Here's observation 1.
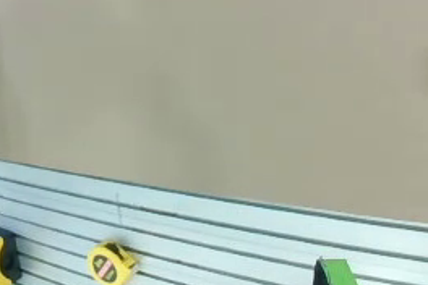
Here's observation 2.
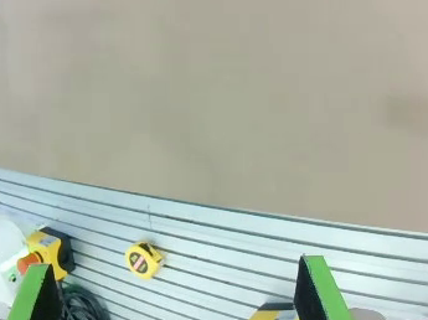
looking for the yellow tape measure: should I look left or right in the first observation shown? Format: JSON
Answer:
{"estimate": "left"}
